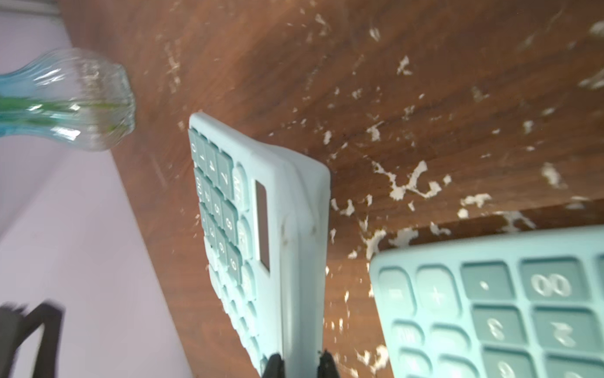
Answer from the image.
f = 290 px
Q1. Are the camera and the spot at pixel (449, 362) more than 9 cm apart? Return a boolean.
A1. True

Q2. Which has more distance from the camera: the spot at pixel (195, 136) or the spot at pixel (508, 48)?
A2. The spot at pixel (195, 136).

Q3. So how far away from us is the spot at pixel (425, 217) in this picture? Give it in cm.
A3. 14.9 cm.

